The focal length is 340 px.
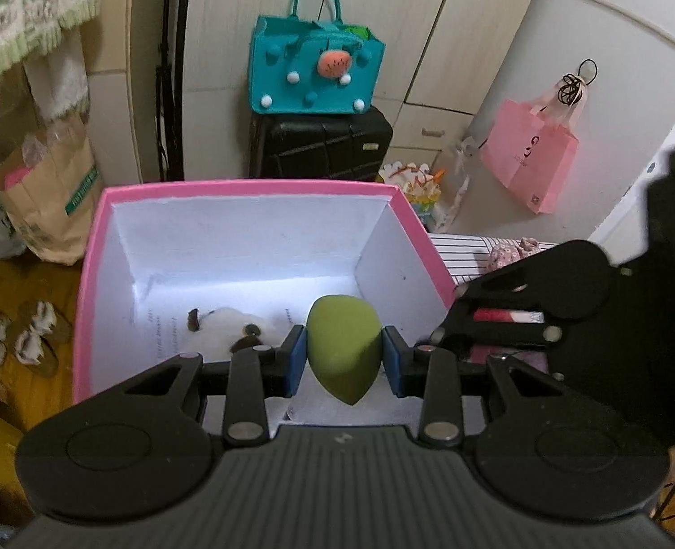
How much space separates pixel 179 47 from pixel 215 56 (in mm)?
233

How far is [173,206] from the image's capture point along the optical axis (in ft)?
0.611

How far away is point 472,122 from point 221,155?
0.915 metres

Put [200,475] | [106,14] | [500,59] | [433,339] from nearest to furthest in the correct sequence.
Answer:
[200,475] < [433,339] < [106,14] < [500,59]

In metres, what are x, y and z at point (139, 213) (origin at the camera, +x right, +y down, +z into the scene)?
(-0.124, -0.036, 0.181)

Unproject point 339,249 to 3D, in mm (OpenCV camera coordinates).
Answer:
(2, -20, 271)

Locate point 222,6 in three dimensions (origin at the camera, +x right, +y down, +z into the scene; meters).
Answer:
(-0.270, -0.612, 0.552)

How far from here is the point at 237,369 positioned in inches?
3.48

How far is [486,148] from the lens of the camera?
97.3 centimetres

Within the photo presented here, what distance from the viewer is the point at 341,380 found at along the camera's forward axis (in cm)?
13.8

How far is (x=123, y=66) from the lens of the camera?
0.654m

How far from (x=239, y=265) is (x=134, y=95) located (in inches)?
35.29

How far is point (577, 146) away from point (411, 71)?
1.788 feet

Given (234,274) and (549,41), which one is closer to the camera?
(234,274)

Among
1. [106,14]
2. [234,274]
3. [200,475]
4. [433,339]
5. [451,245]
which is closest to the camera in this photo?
[200,475]

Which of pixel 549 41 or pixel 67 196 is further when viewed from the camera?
pixel 549 41

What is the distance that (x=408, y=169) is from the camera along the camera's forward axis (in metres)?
1.198

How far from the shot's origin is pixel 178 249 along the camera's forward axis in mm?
217

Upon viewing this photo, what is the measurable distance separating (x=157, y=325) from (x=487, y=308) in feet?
0.731

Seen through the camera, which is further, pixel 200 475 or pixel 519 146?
pixel 519 146

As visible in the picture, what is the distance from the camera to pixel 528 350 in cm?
12.6

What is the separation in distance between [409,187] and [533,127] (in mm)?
491

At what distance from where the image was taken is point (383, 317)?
26.3cm
